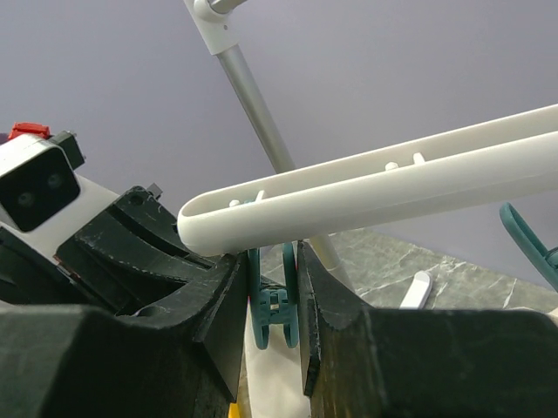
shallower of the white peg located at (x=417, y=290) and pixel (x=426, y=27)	pixel (x=426, y=27)
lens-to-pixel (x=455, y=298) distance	58.4 centimeters
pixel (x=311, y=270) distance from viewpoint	10.8 centimeters
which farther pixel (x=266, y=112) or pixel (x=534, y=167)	pixel (x=266, y=112)
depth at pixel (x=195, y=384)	6.7 centimeters
